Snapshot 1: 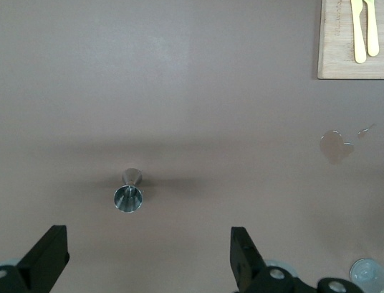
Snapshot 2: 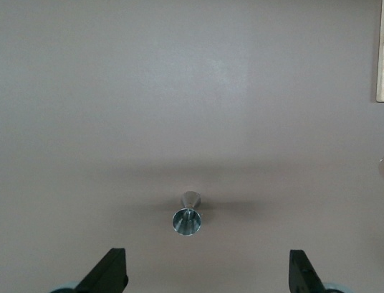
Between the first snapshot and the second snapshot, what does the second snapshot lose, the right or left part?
Right.

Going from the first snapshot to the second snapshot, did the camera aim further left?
Yes.

